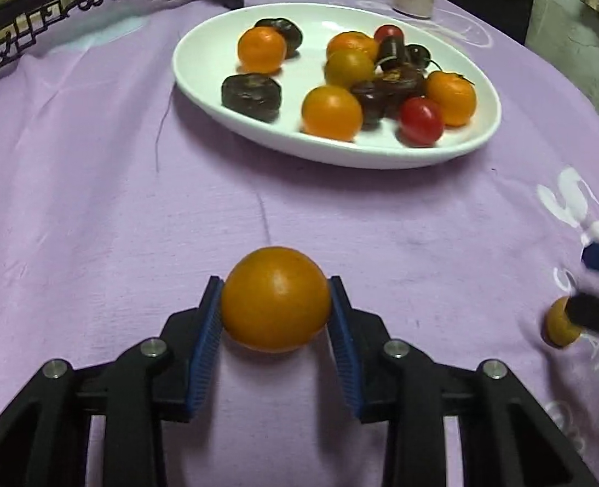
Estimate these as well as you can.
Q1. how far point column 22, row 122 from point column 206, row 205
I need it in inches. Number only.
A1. 8.2

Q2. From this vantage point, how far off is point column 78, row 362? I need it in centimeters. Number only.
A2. 11.6

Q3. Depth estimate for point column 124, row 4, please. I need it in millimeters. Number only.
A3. 331

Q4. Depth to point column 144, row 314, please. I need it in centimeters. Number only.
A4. 13.4

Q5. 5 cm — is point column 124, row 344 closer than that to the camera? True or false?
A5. false

